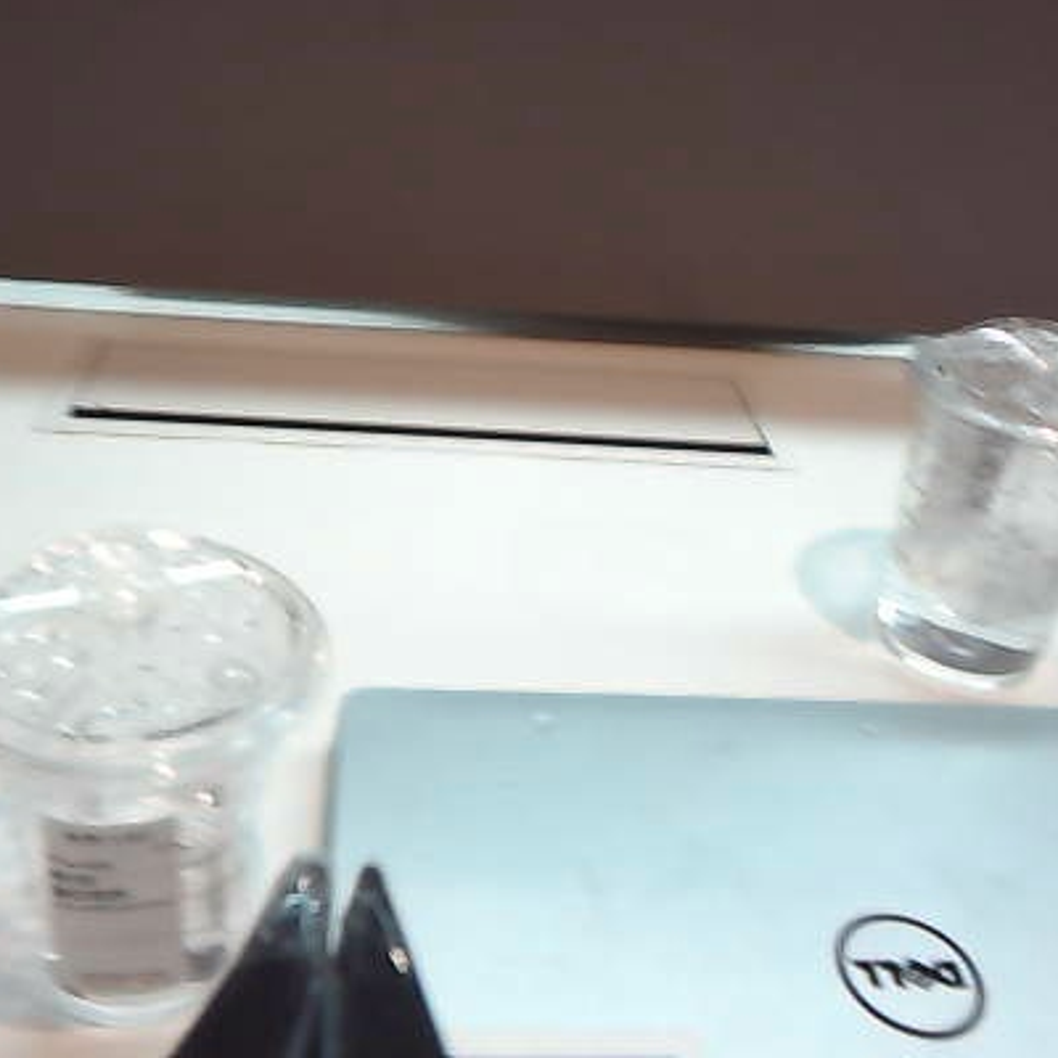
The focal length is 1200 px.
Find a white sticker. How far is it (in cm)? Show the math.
Location: (112, 874)
Endpoints: (51, 909), (178, 899)
Size in the image = √((178 − 51)² + (909 − 899)²) = 127 px
Physical size ≈ 3.1 cm
Depth = focal length × physical size / size in the image = 1200 × 3.1 / 127 = 29.3 cm
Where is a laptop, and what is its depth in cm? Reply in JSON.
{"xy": [755, 879], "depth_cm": 36.2}
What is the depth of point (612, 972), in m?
0.33
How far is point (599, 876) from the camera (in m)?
0.36
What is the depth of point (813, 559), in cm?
56.1
